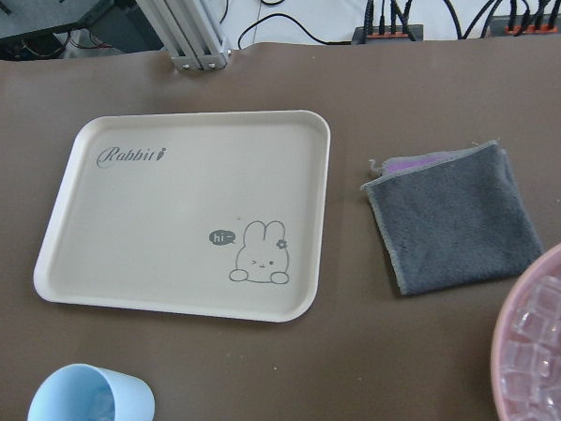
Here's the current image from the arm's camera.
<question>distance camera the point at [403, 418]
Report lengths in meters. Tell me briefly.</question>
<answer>From the lens, the point at [403, 418] is about 0.354 m away.</answer>
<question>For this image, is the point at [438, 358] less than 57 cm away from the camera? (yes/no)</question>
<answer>Yes.</answer>
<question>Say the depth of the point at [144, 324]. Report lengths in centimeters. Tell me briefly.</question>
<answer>The depth of the point at [144, 324] is 43.1 cm.</answer>
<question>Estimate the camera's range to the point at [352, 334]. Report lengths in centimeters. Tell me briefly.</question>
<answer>The camera sees the point at [352, 334] at a depth of 38.5 cm.</answer>
